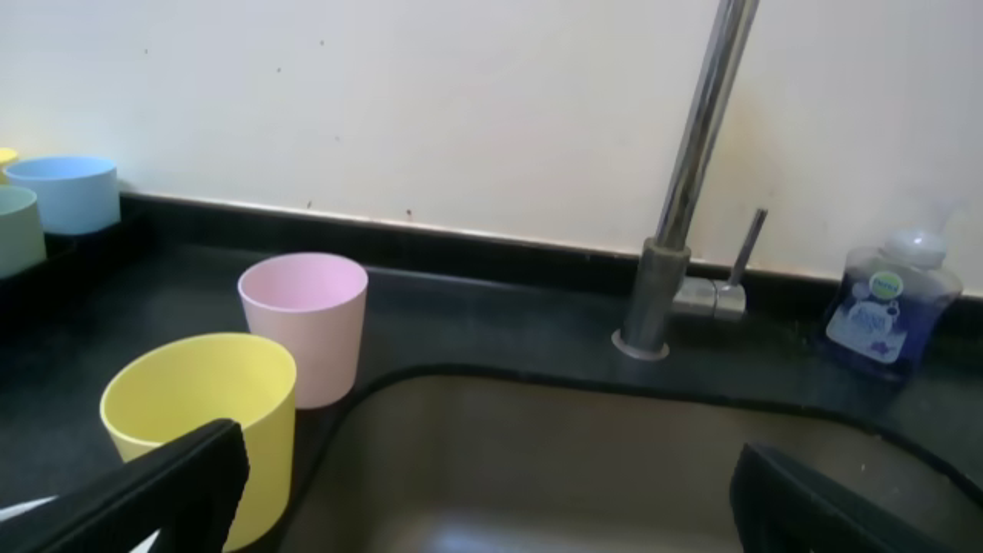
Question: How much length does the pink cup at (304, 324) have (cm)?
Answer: 10.4 centimetres

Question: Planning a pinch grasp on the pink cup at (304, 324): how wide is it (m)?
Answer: 0.066 metres

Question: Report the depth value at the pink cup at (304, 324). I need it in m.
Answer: 0.294 metres

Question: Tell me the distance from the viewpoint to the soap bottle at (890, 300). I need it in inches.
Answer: 16.7 inches

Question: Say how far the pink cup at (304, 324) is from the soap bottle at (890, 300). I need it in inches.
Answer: 18.4 inches

